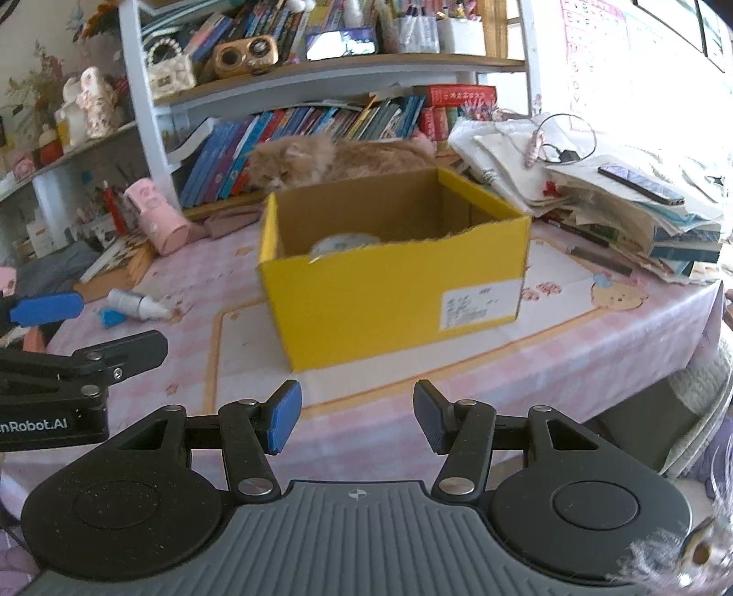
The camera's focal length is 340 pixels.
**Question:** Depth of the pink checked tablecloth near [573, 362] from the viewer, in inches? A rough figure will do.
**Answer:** ~11 in.

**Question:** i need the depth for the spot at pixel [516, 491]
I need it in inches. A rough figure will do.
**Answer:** ~2 in.

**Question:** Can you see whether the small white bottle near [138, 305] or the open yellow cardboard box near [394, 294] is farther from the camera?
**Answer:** The small white bottle.

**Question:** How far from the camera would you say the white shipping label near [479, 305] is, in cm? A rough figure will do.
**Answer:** ~31 cm.

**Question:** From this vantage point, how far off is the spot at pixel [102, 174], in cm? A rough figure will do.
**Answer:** ~80 cm.

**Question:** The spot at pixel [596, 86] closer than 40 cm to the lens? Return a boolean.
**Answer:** False

